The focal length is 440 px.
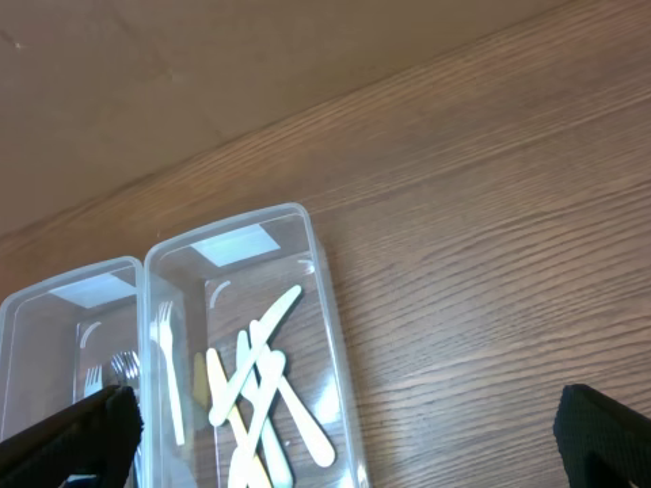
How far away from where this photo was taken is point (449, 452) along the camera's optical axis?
407 millimetres

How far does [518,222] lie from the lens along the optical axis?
0.46m

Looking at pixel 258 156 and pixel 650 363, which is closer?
pixel 650 363

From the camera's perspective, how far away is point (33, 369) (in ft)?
1.72

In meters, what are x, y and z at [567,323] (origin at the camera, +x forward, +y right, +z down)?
(0.414, 0.234, 0.076)

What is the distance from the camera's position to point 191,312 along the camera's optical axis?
545 mm

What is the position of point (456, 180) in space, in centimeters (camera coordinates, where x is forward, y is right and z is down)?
(50.3, 15.2, -7.3)

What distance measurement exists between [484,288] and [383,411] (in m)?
0.16

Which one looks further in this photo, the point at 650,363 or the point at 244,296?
the point at 244,296

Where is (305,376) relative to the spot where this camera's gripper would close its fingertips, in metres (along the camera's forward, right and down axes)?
(0.380, -0.024, 0.108)

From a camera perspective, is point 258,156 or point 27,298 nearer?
point 27,298

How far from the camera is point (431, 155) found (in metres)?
0.53

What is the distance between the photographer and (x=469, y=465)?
15.69 inches

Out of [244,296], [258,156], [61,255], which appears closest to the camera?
[244,296]

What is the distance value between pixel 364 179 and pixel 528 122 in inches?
7.97

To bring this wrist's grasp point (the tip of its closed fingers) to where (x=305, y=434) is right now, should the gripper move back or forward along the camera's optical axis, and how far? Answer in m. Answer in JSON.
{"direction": "forward", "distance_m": 0.349}

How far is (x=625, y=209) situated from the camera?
1.423ft

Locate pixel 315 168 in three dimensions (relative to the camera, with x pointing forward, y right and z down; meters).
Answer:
(0.569, -0.012, -0.097)

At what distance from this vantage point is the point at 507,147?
49.8cm

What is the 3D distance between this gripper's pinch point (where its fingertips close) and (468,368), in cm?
37.1

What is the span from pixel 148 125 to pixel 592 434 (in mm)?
589

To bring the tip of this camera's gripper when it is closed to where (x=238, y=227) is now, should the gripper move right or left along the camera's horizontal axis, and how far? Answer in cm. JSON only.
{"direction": "left", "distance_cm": 9.5}

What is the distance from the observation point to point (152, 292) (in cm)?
46.6

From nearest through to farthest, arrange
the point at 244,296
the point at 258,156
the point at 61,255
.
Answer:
the point at 244,296
the point at 258,156
the point at 61,255

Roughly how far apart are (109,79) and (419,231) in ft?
1.26

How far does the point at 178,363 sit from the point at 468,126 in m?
0.45

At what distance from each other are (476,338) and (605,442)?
14.95 inches
